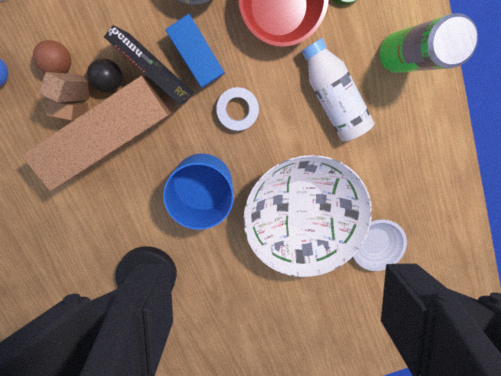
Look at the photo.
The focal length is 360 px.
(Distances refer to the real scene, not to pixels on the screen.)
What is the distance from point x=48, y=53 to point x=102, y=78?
0.067m

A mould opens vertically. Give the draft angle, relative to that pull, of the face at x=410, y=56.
0°

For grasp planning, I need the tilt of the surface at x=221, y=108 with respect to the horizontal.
0°

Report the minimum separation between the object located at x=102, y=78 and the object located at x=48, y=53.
0.023m

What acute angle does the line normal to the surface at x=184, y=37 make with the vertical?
0°

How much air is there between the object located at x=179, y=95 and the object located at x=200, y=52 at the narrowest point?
0.014m

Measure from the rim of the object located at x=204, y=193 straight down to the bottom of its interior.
0.070m

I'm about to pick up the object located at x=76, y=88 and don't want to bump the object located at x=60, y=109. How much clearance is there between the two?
0.006m

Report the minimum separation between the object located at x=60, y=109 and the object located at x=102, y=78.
0.027m

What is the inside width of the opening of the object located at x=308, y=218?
0.170m

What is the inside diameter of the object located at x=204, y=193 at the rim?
0.085m

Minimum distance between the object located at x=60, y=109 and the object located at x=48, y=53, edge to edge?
0.029m

